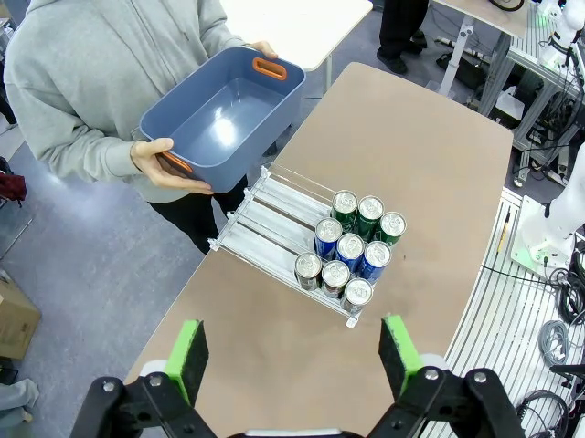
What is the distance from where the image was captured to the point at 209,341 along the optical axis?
68.1cm

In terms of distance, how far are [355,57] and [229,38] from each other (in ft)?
6.477

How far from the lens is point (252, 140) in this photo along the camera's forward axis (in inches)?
20.59

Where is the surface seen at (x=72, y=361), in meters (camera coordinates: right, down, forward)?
(-1.274, 0.813, 1.474)

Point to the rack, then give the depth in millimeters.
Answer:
[270, 214], 793 millimeters

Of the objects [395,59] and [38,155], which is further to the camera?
[395,59]

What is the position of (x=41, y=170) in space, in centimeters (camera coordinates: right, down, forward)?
(-202.7, -41.1, 208.0)

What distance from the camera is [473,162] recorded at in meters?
0.831

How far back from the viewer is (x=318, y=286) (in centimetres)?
69.7

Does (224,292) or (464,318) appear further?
(464,318)

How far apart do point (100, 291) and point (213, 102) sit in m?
1.537

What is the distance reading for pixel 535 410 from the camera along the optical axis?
641 millimetres

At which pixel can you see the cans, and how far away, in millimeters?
(352, 251), 601 millimeters

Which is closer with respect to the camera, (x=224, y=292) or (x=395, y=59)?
(x=224, y=292)

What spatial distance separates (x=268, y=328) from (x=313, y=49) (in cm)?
92.8

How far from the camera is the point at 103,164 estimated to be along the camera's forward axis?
535 mm

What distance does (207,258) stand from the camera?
29.97 inches

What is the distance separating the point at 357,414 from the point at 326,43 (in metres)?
1.150

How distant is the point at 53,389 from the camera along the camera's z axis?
1.393m
